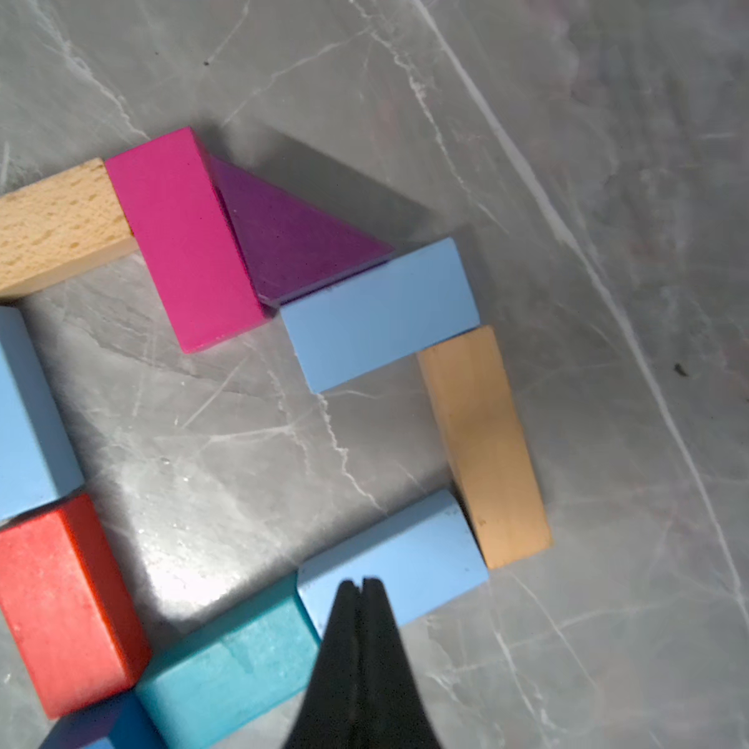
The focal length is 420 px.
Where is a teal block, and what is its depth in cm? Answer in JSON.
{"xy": [239, 664], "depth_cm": 14.2}
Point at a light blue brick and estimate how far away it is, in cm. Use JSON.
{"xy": [419, 550], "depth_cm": 14.3}
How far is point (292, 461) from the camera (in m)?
0.153
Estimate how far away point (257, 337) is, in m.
0.150
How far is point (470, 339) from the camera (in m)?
0.140
